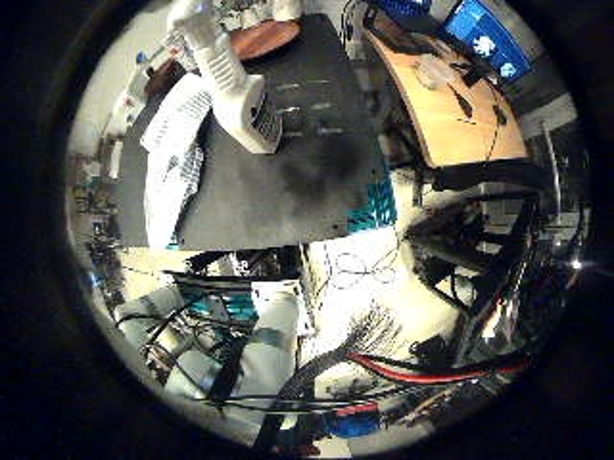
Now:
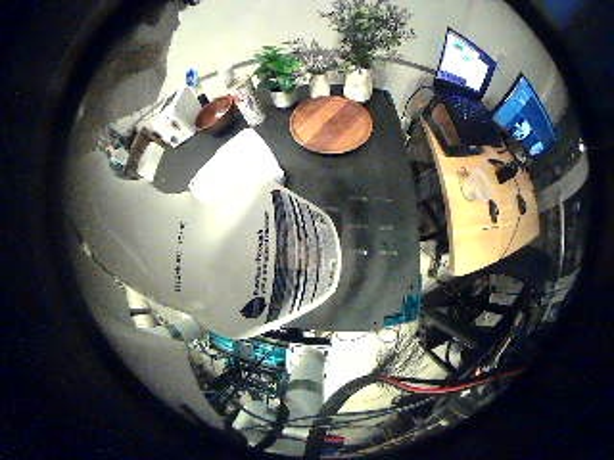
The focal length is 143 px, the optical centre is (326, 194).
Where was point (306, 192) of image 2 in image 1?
hidden
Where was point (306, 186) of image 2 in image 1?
hidden
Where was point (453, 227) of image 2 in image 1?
[416, 113]
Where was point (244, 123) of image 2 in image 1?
[183, 71]
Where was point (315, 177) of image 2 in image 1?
hidden
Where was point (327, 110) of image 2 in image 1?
[256, 32]
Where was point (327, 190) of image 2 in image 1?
hidden
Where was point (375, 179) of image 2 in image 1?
[306, 68]
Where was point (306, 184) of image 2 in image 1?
hidden
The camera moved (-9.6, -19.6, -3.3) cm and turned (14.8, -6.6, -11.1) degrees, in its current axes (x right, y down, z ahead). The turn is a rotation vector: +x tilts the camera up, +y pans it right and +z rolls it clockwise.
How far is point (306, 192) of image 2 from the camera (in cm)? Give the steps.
Same point in image 1: hidden, so can't triangulate
Depth by eye ≈ 38.8 cm
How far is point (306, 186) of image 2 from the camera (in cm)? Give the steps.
Same point in image 1: hidden, so can't triangulate
Depth by eye ≈ 39.3 cm
